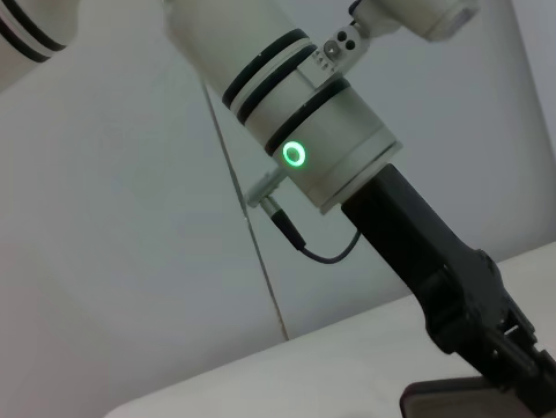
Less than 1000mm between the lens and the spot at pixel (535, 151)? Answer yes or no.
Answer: yes
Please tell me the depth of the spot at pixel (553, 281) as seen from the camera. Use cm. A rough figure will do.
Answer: The spot at pixel (553, 281) sits about 75cm away.
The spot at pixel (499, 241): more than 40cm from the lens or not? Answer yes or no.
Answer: yes
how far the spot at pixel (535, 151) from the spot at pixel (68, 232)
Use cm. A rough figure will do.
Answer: The distance is about 56cm.
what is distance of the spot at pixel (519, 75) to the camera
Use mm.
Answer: Roughly 838mm.
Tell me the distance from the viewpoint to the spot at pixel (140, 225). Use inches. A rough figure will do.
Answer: The spot at pixel (140, 225) sits about 31in away.
